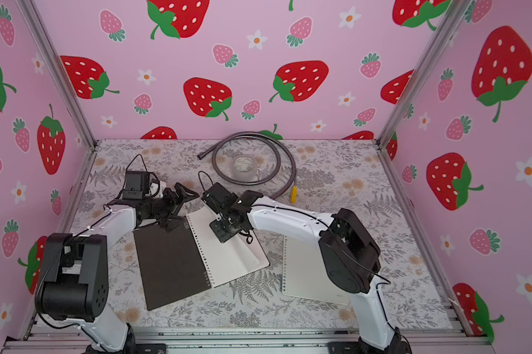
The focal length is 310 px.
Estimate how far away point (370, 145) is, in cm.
123.7
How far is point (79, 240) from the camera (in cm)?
51.1
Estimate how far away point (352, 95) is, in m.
1.12
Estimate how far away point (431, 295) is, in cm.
86.6
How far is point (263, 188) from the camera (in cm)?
109.1
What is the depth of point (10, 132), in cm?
81.7
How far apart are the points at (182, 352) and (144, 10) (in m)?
0.95
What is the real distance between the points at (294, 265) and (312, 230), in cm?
39.2
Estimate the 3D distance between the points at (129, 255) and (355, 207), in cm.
76.0
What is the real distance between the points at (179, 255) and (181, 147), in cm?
46.2
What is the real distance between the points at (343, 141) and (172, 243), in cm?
79.4
